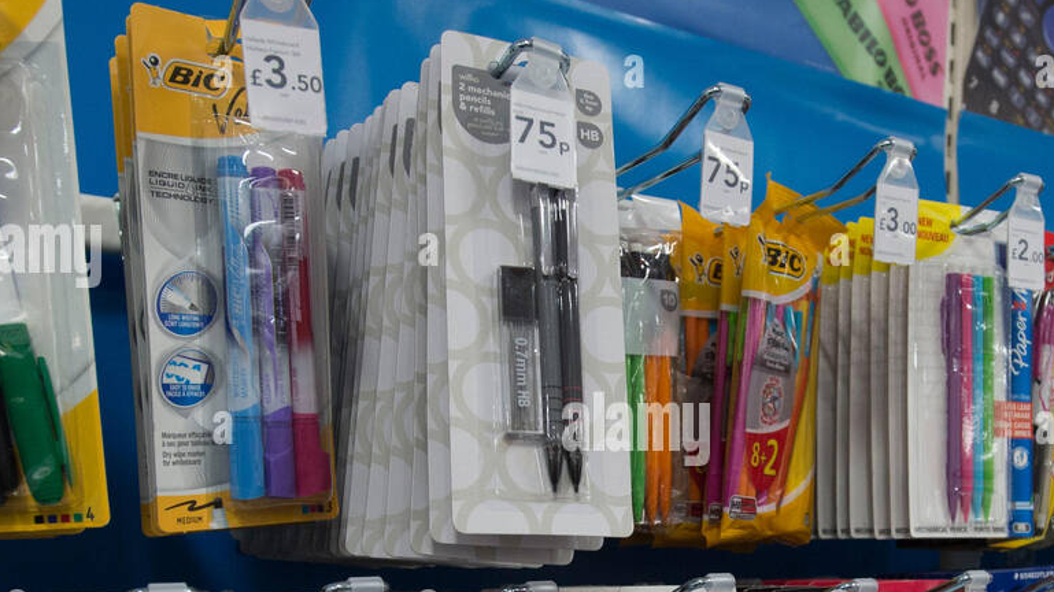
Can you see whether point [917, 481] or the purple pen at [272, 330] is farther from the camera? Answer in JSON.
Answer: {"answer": "point [917, 481]"}
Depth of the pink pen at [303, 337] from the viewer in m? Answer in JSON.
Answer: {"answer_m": 0.659}
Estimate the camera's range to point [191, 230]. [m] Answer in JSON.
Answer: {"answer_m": 0.650}
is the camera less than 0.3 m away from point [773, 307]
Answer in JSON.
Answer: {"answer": false}
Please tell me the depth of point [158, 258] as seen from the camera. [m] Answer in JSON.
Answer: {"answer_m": 0.642}
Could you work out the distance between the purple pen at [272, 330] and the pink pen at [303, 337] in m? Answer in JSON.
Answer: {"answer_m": 0.017}
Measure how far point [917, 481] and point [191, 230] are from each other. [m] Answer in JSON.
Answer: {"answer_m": 0.417}
